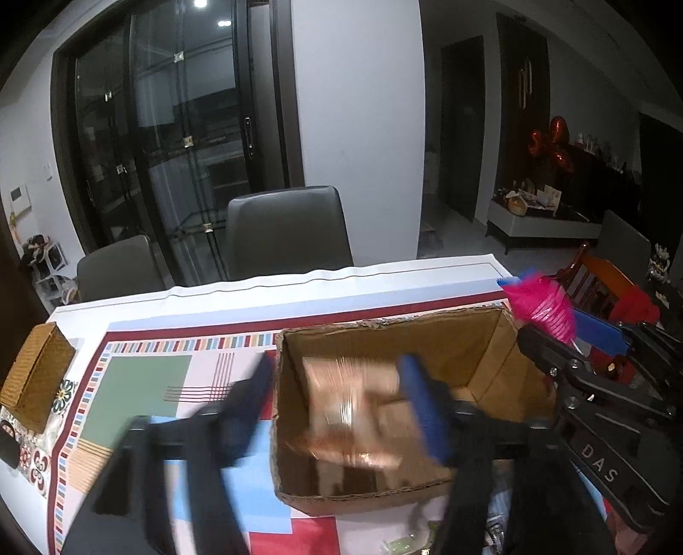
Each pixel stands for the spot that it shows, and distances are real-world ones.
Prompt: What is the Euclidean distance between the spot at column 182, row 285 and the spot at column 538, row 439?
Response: ~1.8 m

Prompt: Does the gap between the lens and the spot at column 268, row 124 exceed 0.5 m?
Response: yes

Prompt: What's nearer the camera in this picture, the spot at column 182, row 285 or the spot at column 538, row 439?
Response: the spot at column 538, row 439

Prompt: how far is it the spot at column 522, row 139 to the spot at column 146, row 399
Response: ~2.8 m

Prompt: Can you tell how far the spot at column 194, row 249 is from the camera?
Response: ~1.4 m

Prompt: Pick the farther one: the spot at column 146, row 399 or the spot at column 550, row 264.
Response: the spot at column 550, row 264

